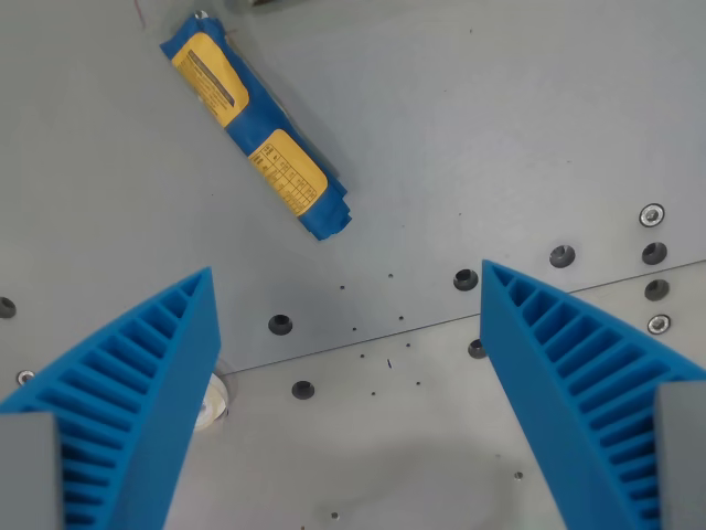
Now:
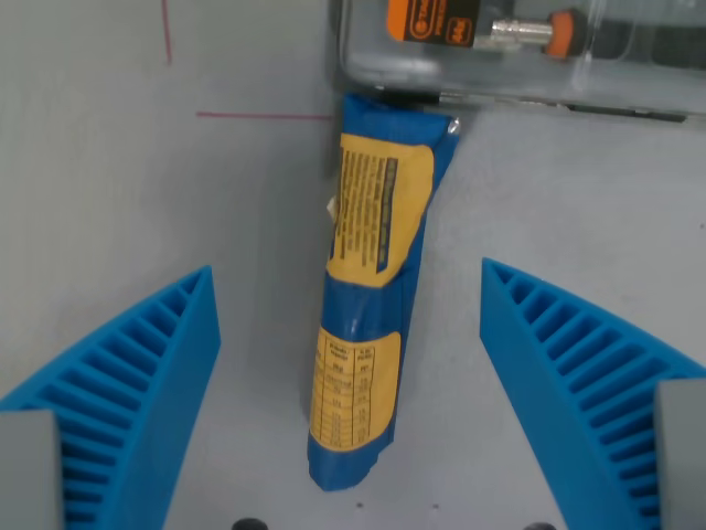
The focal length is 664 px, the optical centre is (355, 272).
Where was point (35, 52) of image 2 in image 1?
[77, 40]
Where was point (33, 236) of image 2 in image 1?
[101, 150]
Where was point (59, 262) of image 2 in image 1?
[118, 162]
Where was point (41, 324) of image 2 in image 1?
[118, 206]
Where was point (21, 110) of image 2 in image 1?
[77, 76]
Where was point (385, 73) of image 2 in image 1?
out of view
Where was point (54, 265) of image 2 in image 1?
[116, 165]
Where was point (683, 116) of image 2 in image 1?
out of view
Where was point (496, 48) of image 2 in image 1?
out of view
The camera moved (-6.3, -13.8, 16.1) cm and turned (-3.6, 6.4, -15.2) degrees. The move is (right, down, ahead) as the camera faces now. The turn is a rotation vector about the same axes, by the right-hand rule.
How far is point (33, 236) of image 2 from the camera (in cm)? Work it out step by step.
Same point in image 1: (101, 150)
Lens distortion: small
Corrected for the turn = (101, 150) rotated by (3.6, -6.4, 15.2) degrees = (58, 23)
Disparity in y = 23 − 236 = -213 px
Pixels from centre = 23 − 272 = -249 px
Depth = (focal length × move down − pixels from centre × move ahead) / disparity = (664 × (-13.8) − (-249) × 16.1) / (-213) = (-9163.2 − (-4008.9)) / (-213) = -5154.3 / (-213) = 24.2 cm
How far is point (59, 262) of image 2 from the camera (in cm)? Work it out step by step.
Same point in image 1: (118, 162)
Lens distortion: small
Corrected for the turn = (118, 162) rotated by (3.6, -6.4, 15.2) degrees = (73, 41)
Disparity in y = 41 − 262 = -221 px
Pixels from centre = 41 − 272 = -231 px
Depth = (focal length × move down − pixels from centre × move ahead) / disparity = (664 × (-13.8) − (-231) × 16.1) / (-221) = (-9163.2 − (-3719.1)) / (-221) = -5444.1 / (-221) = 24.6 cm
